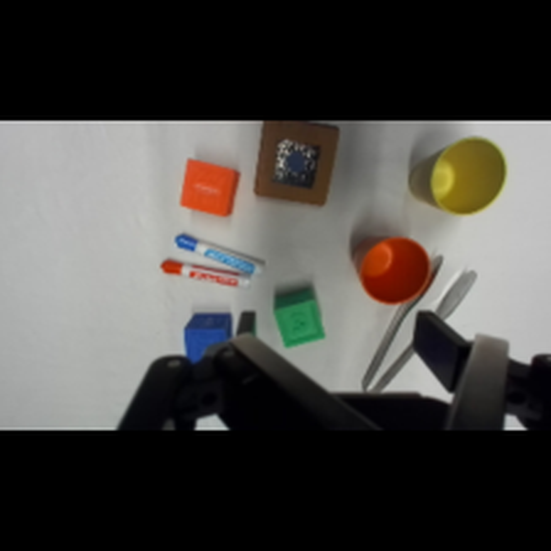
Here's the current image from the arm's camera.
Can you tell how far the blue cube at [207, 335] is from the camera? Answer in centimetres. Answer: It's roughly 39.8 centimetres from the lens.
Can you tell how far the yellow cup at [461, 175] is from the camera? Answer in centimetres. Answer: It's roughly 38.2 centimetres from the lens.
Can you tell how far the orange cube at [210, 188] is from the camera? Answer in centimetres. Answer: It's roughly 35.2 centimetres from the lens.
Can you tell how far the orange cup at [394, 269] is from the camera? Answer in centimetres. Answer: It's roughly 40.9 centimetres from the lens.
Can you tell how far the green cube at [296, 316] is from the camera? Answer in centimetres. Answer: It's roughly 39.8 centimetres from the lens.
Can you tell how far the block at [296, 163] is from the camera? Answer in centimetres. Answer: It's roughly 35.9 centimetres from the lens.
